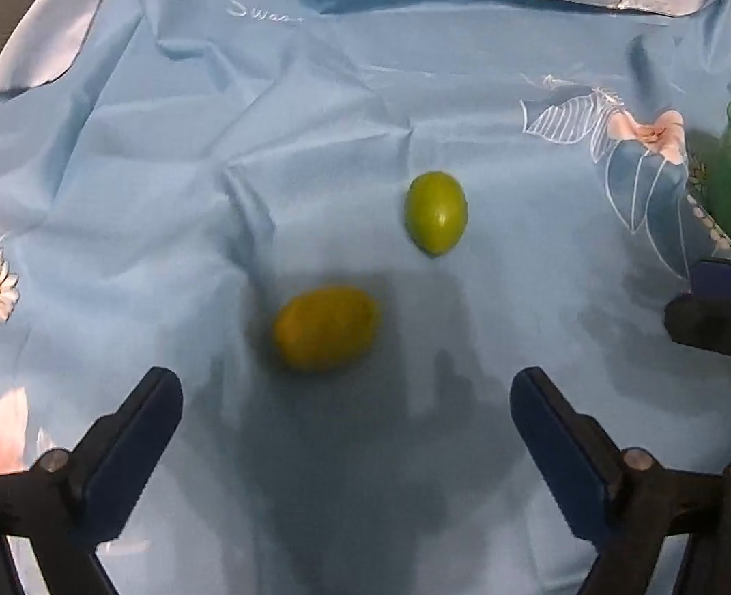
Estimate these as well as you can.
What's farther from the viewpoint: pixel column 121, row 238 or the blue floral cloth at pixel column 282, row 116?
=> The blue floral cloth at pixel column 282, row 116
